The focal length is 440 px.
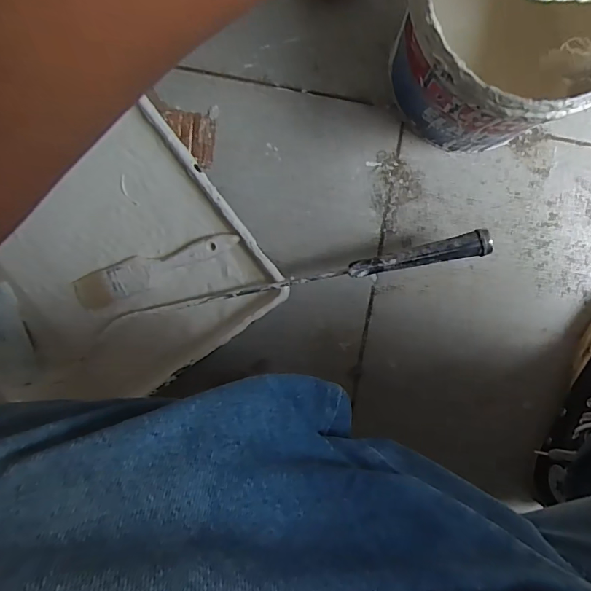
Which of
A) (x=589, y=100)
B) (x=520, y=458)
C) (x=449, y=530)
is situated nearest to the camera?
(x=449, y=530)

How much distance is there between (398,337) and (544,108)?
0.969 ft

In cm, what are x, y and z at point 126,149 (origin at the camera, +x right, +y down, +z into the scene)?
(-17.2, -15.2, 47.6)

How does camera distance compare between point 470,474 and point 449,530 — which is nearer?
point 449,530

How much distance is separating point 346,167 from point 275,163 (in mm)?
79

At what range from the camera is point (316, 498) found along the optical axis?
19.4 centimetres

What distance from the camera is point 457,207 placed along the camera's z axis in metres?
0.48

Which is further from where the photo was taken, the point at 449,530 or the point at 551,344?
the point at 551,344

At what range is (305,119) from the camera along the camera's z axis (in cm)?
47.9

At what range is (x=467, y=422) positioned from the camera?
20.83 inches

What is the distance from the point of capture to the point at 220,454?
0.19 meters

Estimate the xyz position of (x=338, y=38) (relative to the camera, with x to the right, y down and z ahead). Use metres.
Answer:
(0.047, -0.275, 0.459)

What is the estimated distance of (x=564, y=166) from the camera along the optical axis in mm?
461

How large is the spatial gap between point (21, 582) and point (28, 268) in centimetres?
41.2

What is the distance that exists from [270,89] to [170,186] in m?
0.15

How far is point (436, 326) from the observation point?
1.660ft

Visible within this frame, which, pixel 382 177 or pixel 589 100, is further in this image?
pixel 382 177

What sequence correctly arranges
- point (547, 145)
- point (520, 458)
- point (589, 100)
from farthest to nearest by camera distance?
point (520, 458) > point (547, 145) > point (589, 100)

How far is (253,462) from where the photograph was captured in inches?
7.51

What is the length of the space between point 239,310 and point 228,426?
12.33 inches

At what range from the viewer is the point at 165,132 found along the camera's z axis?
44.4 centimetres

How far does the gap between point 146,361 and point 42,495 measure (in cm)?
34.7

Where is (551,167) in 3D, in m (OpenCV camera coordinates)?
(0.293, -0.147, 0.463)
